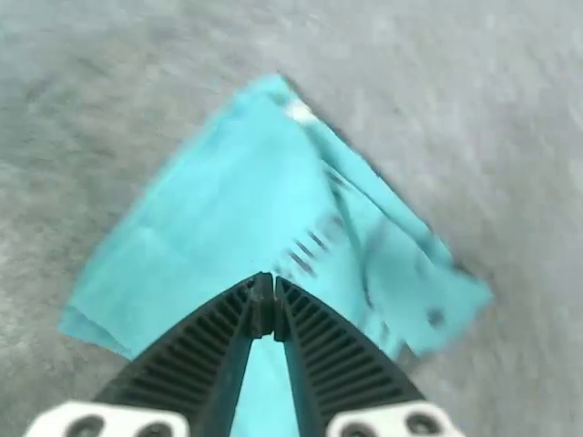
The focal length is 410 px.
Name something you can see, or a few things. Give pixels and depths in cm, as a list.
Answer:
- teal shirt [236,209]: 21.4 cm

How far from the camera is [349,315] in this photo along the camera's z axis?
0.22 meters

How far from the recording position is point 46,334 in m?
0.22

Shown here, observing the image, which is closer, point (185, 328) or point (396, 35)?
point (185, 328)

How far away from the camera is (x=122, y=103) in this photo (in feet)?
0.67

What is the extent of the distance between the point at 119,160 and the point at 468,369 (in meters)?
0.22

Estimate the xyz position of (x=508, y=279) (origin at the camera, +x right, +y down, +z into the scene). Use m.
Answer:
(0.114, 0.033, 0.226)

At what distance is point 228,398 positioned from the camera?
0.09m

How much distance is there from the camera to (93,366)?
0.22 m

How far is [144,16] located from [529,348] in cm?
26.8

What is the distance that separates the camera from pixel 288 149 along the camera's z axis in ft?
0.69

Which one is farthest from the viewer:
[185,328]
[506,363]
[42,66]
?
[506,363]

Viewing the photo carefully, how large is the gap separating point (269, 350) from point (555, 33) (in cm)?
22.6

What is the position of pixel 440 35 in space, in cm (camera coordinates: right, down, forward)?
(7.1, -9.4, 21.1)

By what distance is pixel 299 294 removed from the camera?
0.12 metres

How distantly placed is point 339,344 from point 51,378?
196 mm

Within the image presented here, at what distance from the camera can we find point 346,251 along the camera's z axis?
0.710 feet

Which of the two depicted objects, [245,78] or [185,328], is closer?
[185,328]
